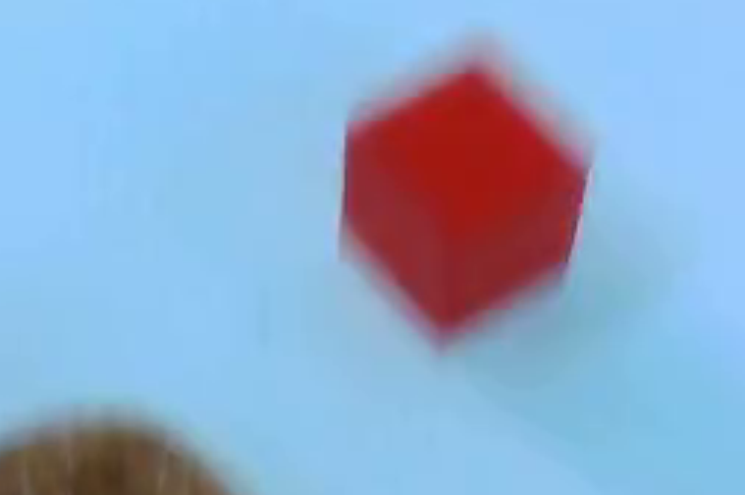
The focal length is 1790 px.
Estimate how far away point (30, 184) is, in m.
0.541
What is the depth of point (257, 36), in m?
0.573
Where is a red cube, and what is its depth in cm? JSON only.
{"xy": [463, 187], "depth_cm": 47.4}
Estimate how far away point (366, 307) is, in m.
0.512
